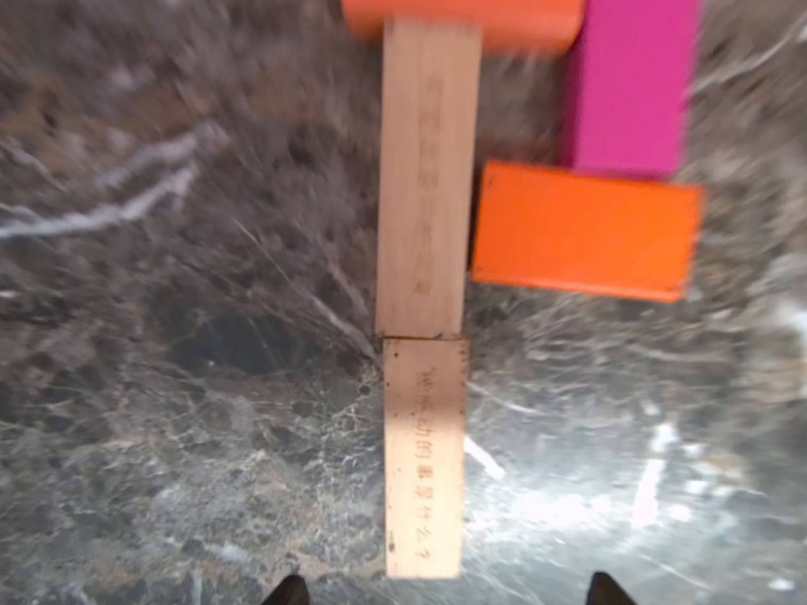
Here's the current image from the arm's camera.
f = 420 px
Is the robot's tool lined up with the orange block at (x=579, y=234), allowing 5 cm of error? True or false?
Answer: false
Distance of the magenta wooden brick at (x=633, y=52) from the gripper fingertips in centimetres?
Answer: 13.3 cm
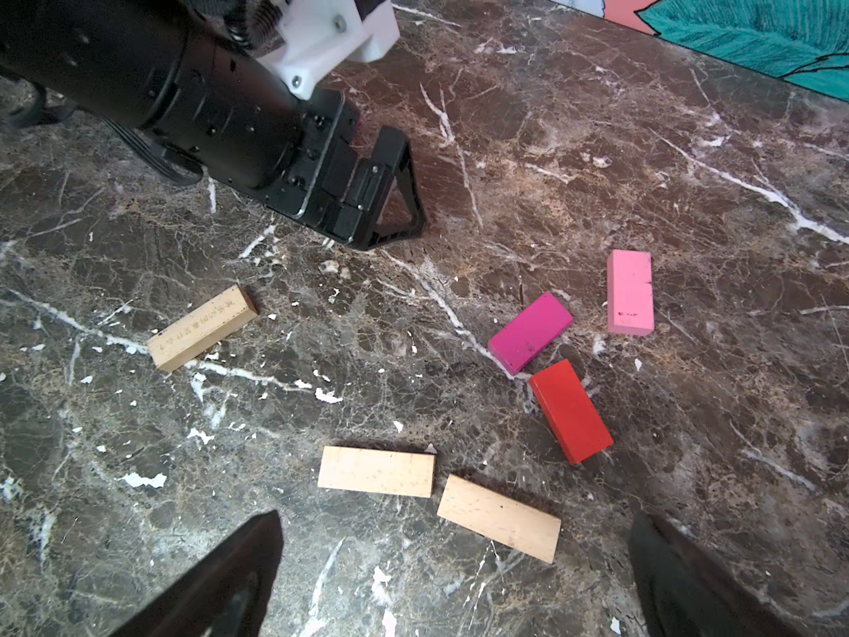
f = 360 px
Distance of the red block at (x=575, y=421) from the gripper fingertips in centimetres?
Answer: 16.9 cm
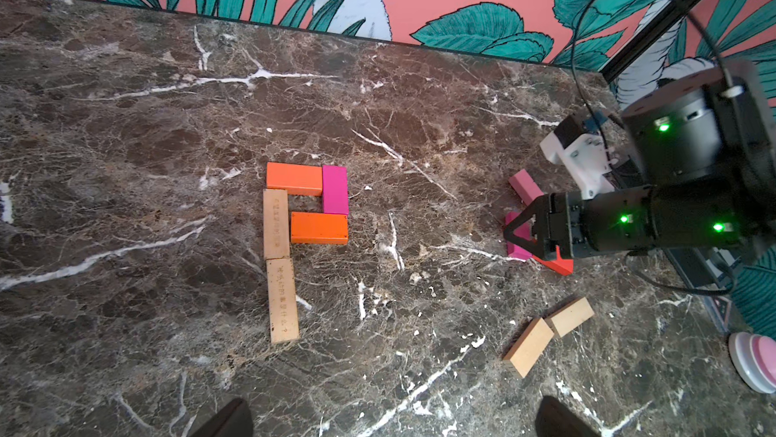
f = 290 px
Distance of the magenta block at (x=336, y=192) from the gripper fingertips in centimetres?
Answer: 27.5 cm
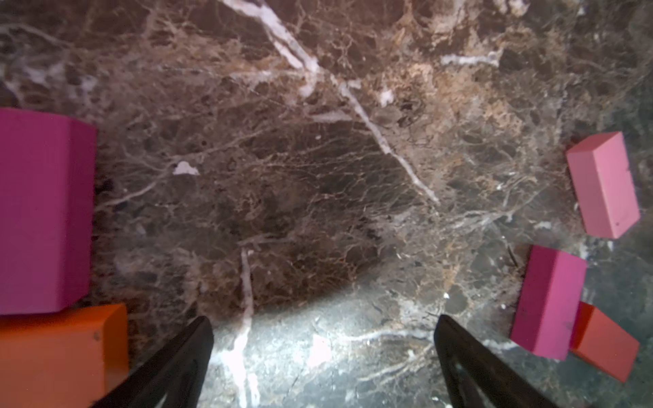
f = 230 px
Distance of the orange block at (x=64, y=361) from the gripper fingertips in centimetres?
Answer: 8.8 cm
